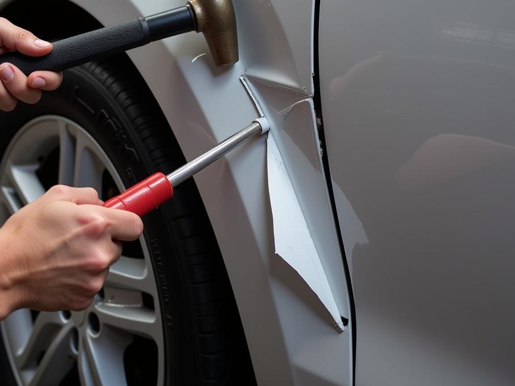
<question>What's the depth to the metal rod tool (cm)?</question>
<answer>about 101.5 cm</answer>
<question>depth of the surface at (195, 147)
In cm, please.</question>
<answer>about 115.7 cm</answer>
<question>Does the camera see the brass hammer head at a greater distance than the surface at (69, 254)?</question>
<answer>yes</answer>
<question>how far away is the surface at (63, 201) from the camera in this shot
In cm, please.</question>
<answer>about 97.7 cm</answer>
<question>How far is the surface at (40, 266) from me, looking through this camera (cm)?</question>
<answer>about 96.0 cm</answer>
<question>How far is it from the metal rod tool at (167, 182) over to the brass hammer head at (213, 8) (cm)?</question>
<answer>about 21.1 cm</answer>
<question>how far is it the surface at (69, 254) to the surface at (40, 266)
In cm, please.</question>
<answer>about 3.0 cm</answer>
